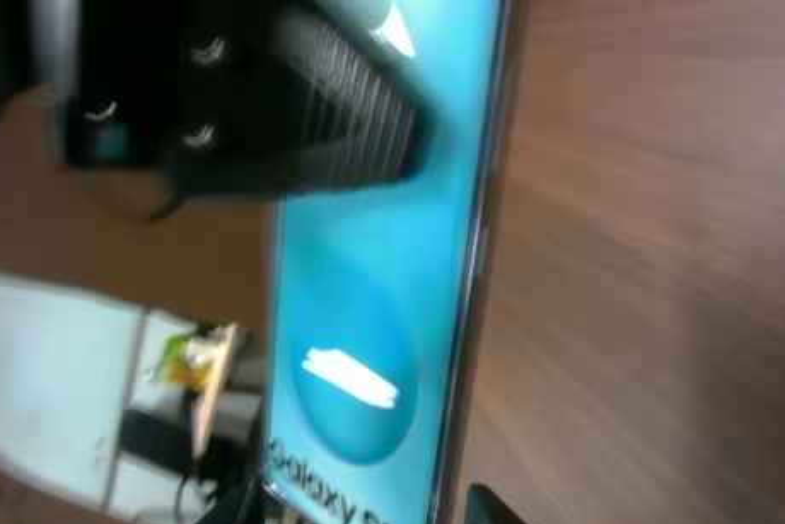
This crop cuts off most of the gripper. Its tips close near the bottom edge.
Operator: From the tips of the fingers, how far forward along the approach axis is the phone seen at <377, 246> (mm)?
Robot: 43
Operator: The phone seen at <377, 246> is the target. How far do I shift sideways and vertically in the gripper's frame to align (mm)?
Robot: 3 to the right / 33 up
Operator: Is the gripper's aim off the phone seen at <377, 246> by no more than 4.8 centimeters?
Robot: Yep
